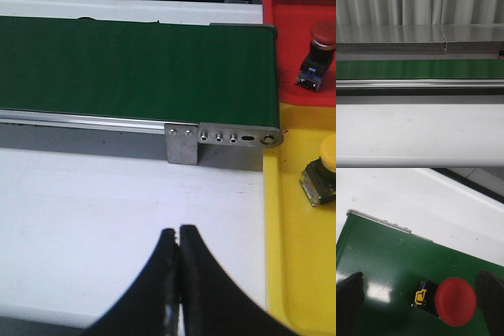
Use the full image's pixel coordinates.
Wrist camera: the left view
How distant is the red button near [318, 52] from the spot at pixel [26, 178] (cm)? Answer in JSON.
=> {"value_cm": 35.9}
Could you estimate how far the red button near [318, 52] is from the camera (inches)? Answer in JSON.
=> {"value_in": 15.3}
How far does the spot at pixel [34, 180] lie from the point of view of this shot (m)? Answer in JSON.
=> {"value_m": 0.389}
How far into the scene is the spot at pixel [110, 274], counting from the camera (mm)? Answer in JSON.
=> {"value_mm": 327}
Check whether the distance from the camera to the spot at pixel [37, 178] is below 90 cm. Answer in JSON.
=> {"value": true}
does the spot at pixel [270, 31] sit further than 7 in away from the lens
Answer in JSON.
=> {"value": true}
